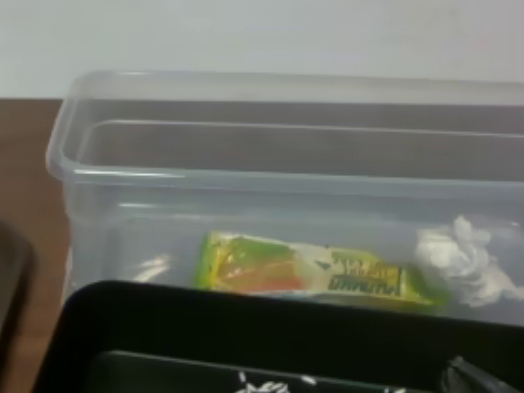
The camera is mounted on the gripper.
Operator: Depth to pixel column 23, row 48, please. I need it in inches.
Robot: about 22.0 inches
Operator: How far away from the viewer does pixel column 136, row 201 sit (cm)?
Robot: about 28.9 centimetres
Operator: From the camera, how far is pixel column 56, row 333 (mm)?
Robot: about 271 millimetres
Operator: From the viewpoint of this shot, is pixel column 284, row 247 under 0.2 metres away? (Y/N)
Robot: N
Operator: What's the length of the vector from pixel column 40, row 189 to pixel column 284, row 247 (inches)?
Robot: about 8.4 inches
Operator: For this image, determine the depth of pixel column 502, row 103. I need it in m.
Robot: about 0.422 metres
